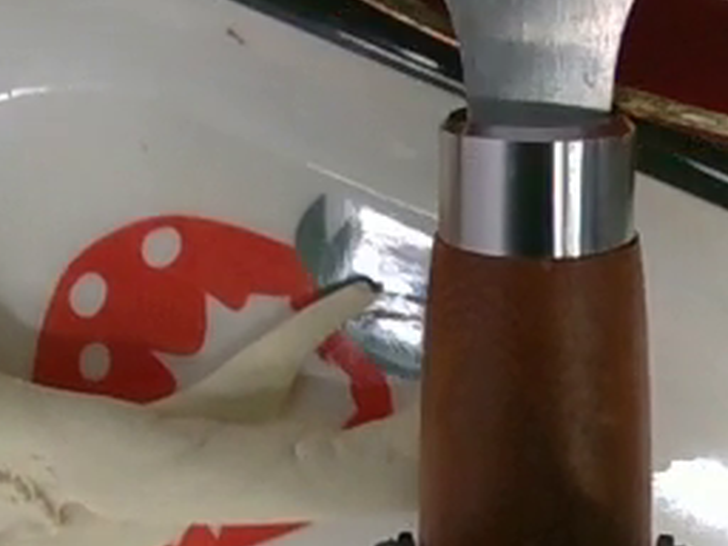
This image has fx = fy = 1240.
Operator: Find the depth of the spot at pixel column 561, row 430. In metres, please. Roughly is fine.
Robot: 0.12
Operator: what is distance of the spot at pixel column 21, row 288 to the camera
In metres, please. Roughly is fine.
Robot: 0.17
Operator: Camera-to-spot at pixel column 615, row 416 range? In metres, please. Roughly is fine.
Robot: 0.12
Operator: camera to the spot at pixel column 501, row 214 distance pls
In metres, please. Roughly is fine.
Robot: 0.12
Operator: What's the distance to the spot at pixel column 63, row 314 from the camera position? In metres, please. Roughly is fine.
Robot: 0.17
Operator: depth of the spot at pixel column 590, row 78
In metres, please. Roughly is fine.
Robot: 0.12
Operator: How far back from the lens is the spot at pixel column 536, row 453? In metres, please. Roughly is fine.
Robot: 0.12
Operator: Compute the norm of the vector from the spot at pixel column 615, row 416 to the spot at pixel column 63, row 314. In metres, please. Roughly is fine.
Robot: 0.08
